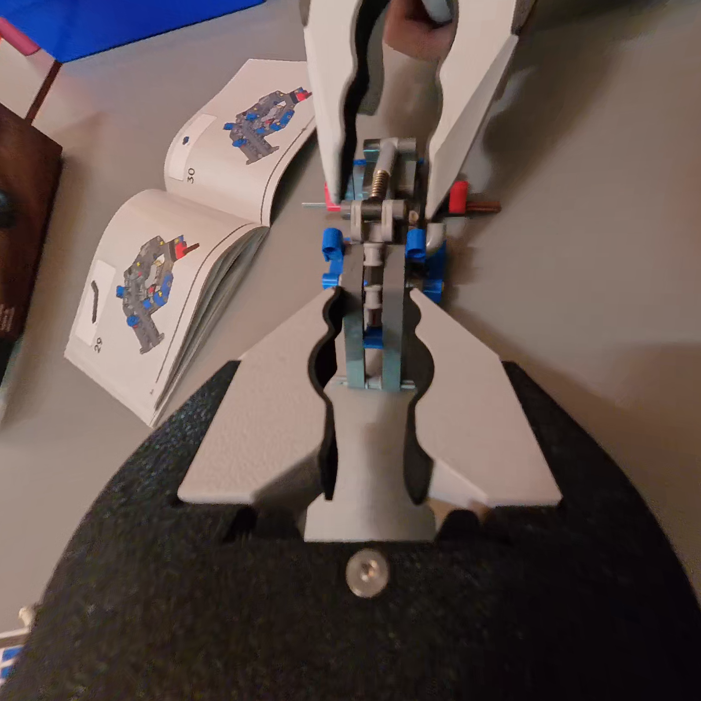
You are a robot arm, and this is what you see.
Operator: Tell me the distance from the viewpoint to the point at (398, 277). In centimeters, please.
Robot: 13.1 centimetres.
Operator: Tell me the distance from the viewpoint to the point at (651, 332). In centimeters, please.
Robot: 13.4 centimetres.
Operator: Tell me the distance from the viewpoint to the point at (612, 358). In centimeters, please.
Robot: 13.8 centimetres.
Operator: Tell me the distance from the viewpoint to the point at (529, 394). In centimeters, please.
Robot: 8.3 centimetres.
Operator: Tell me the distance from the viewpoint to the point at (91, 76). In centimeters, please.
Robot: 36.0 centimetres.
Operator: Tell me the distance from the viewpoint to the point at (649, 93). In centimeters, please.
Robot: 15.6 centimetres.
